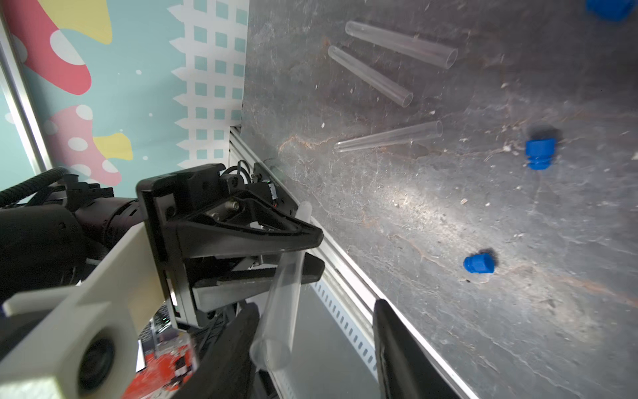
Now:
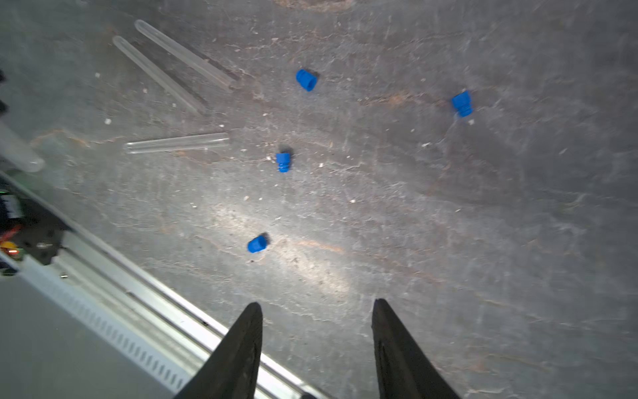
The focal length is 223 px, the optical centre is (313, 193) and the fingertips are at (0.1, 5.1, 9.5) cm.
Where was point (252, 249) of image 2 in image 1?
[471, 267]
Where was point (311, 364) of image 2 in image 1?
out of view
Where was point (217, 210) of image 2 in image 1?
[422, 212]
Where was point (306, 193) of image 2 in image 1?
[588, 203]
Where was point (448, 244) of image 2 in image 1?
out of view
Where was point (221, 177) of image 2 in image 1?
[428, 174]
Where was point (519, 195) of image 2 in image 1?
out of view
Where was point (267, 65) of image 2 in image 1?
[515, 7]
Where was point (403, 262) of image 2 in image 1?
out of view
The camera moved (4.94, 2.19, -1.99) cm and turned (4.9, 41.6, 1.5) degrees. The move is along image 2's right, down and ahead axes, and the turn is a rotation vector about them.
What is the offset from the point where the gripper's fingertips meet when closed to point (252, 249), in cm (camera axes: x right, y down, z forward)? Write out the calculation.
Match in image 1: (471, 267)
Lens distortion: small
Corrected for the turn = (471, 267) rotated by (-4.9, -41.6, -1.5) degrees = (292, 272)
Parallax in x = 292 - 252 = 40 px
Pixels from centre = 292 - 313 = -21 px
Depth = (focal length · move right - pixels from centre · move ahead) / parallax = (223 · 4.94 - (-21) · (-1.99)) / 40 = (1101.62 - 41.79) / 40 = 1059.83 / 40 = 26.5 cm
Right of the camera ≈ -7.3 cm
Down from the camera ≈ 6.1 cm
Offset = (right, down, depth) - fingertips = (-7.3, 6.1, 26.5) - (0.1, 5.1, 9.5) = (-7.4, 1.0, 17.0) cm
Between the fingers? no
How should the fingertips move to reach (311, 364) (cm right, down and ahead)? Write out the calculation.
Match in image 1: out of view, so can't triangulate
Estimated depth ≈ 27.8 cm
Right of the camera ≈ -0.3 cm
Down from the camera ≈ 19.9 cm
Offset = (right, down, depth) - fingertips = (-0.3, 19.9, 27.8) - (0.1, 5.1, 9.5) = (-0.4, 14.8, 18.3) cm
Between the fingers? no
